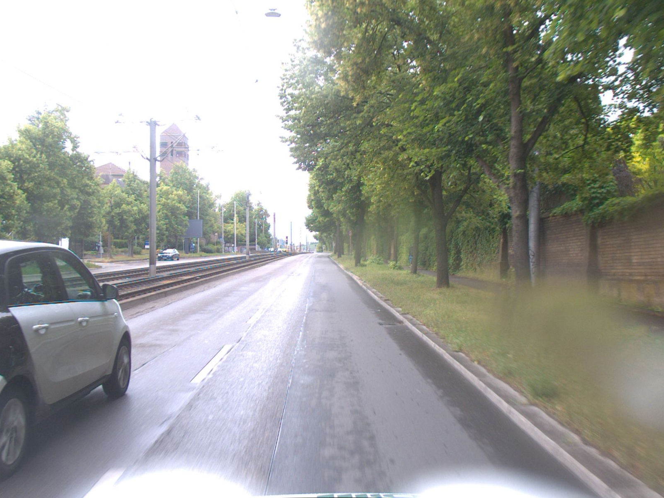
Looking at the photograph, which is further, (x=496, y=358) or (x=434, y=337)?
(x=434, y=337)

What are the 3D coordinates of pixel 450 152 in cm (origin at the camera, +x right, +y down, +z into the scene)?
(267, -207, 1497)

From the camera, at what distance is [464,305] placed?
1521 centimetres

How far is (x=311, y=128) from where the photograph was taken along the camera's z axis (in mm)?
22062

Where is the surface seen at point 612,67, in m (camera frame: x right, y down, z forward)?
(3.83, -2.37, 9.11)

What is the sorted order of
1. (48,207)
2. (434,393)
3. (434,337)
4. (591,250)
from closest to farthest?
(434,393) → (434,337) → (591,250) → (48,207)

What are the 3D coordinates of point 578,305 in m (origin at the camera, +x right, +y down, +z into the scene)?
(5.76, 1.26, 15.65)

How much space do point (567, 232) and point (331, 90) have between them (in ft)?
27.4

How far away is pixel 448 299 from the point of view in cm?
1714

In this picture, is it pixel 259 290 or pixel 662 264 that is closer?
pixel 662 264

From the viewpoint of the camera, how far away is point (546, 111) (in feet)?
44.3

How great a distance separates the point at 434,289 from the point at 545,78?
8.49m

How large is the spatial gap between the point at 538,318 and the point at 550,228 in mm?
10663

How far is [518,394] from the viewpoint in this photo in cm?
664

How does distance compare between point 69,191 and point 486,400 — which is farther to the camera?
point 69,191

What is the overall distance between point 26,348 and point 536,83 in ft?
38.9

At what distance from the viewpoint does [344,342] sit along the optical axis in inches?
421

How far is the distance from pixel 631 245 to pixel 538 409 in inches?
467

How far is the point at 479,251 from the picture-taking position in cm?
3191

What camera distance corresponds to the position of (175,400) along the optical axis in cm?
656

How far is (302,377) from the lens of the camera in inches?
312

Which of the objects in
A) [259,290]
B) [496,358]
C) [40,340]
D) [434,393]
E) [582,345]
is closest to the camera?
[40,340]

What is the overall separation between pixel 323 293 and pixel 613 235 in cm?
893
